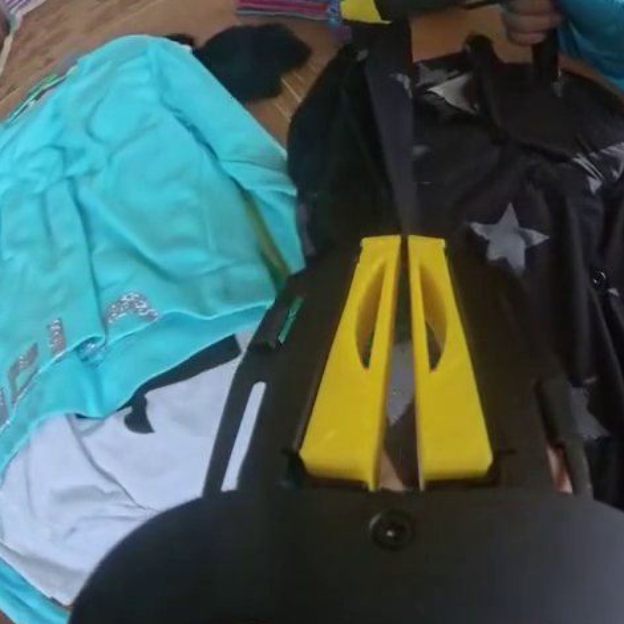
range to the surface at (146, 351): 32.5 cm
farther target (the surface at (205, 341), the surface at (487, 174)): the surface at (487, 174)
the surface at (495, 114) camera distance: 39.1 cm
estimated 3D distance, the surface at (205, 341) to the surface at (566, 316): 33.0 cm
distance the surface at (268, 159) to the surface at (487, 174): 24.9 cm
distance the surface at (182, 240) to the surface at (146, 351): 10.7 cm
